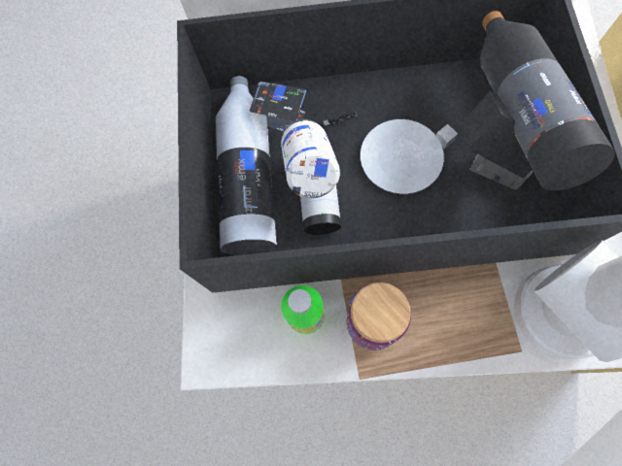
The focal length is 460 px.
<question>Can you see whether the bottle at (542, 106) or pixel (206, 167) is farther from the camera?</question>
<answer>Pixel (206, 167).</answer>
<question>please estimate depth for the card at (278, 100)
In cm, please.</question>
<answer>Approx. 73.8 cm.</answer>
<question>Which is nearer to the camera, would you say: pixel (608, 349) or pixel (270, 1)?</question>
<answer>Pixel (608, 349).</answer>
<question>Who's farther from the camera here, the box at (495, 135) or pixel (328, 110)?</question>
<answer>Pixel (328, 110).</answer>
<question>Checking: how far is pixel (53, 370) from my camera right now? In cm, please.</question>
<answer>Approx. 138.3 cm.</answer>
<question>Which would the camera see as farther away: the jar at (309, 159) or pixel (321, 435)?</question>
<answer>Pixel (321, 435).</answer>
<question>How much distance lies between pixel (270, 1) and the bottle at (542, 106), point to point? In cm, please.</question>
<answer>Approx. 56.5 cm.</answer>
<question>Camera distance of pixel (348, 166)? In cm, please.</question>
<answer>Approx. 81.5 cm.</answer>
